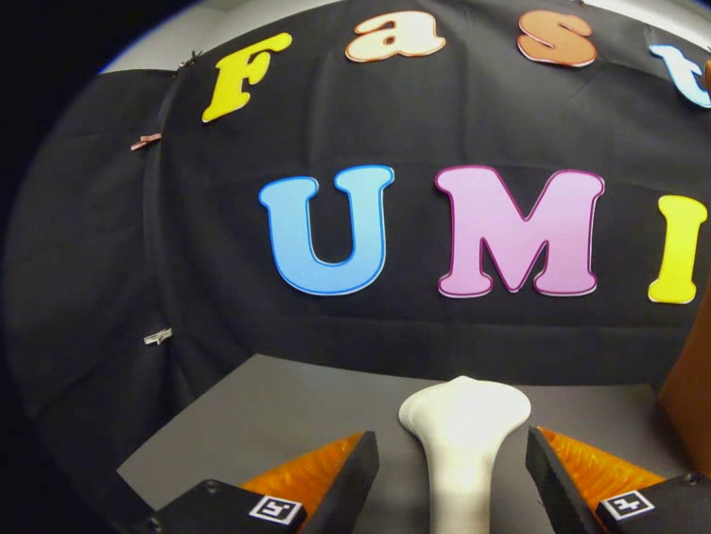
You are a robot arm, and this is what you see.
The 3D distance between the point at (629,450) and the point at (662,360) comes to 61 cm.
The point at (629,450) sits 15 cm from the camera.
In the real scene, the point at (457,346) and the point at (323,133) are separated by 66 cm, point to point.
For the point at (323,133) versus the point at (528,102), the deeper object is the point at (323,133).
